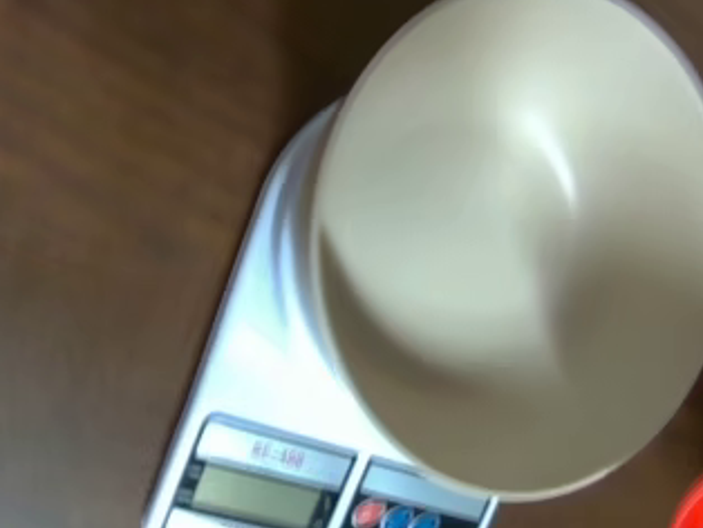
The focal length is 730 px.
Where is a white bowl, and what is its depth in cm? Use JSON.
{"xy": [525, 215], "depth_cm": 30.3}
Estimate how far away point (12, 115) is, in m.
0.259
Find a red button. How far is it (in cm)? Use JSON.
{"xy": [366, 517], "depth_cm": 31.6}
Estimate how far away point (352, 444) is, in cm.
30.5
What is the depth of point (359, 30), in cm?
30.8
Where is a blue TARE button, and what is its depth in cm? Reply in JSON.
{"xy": [426, 524], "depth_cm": 32.8}
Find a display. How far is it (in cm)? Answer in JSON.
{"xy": [267, 502], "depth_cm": 29.6}
